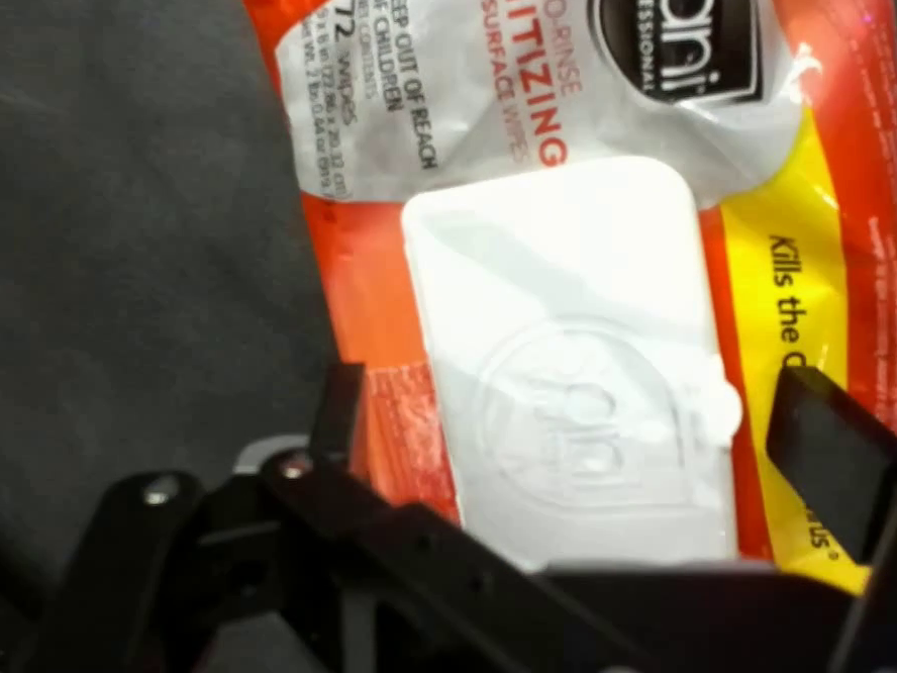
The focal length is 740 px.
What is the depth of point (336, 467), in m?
0.114
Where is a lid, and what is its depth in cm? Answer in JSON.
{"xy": [589, 401], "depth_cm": 17.0}
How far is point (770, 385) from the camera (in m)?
0.163
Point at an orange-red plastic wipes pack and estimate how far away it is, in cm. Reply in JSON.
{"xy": [477, 63], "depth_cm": 16.4}
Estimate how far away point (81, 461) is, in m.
0.292
